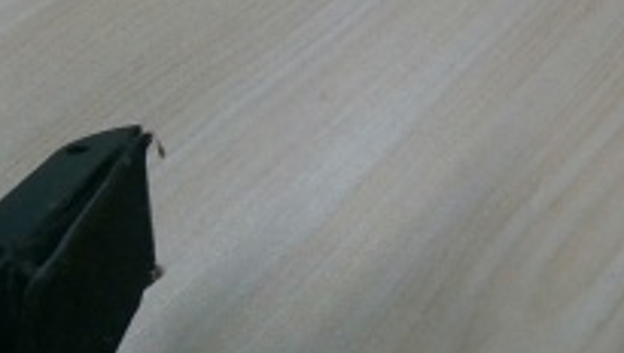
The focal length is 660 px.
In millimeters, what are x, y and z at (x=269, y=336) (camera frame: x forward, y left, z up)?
(123, 7, -29)

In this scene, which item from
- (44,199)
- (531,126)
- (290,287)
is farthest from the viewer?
(531,126)

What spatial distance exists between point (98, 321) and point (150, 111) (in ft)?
0.224

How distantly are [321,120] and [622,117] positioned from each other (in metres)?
0.071

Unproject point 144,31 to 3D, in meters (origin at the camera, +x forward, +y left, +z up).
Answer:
(0.152, 0.038, 0.033)

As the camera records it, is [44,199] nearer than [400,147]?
Yes

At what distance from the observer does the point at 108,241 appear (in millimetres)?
83

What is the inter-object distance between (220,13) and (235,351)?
7.8 centimetres

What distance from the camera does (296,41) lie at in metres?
0.154

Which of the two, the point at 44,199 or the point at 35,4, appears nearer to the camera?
the point at 44,199

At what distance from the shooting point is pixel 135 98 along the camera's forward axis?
143 mm

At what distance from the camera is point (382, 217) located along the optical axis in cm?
13.5

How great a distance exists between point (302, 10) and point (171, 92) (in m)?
0.038

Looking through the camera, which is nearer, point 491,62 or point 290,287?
point 290,287

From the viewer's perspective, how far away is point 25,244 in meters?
0.067

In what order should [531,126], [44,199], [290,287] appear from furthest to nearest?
[531,126]
[290,287]
[44,199]

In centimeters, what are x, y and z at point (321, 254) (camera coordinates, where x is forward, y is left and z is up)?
(13.1, -0.2, -1.5)

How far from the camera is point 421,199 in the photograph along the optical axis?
137 millimetres

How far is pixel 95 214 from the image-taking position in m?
0.079

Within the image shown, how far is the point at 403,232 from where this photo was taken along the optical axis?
13.4 cm

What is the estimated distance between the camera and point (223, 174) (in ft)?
0.449

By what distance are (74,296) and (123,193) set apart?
0.054ft

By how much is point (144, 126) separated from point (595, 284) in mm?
98
